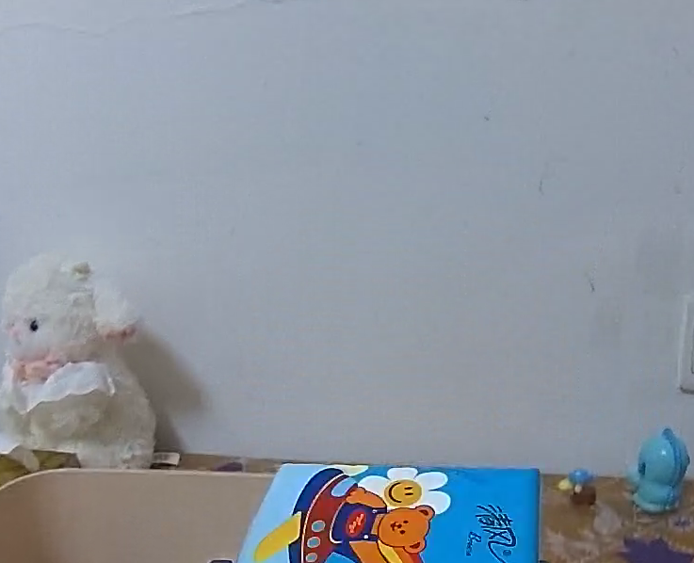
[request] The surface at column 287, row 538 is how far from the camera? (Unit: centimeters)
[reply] Roughly 13.0 cm.
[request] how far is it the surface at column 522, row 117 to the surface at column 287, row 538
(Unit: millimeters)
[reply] I'd say 527 mm.
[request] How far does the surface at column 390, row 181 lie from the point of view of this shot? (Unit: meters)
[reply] Estimated at 0.627 m.
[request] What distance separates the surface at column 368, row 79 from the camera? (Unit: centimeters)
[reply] 61.6 cm.
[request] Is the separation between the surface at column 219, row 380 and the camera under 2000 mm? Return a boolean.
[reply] true
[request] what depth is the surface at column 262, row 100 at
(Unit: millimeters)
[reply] That's 640 mm.
